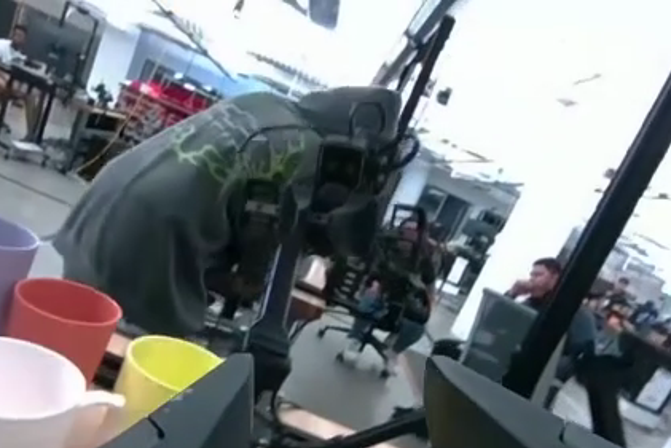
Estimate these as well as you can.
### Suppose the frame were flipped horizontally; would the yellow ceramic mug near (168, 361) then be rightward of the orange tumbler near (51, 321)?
no

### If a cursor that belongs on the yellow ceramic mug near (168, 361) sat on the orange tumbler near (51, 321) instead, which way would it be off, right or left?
left

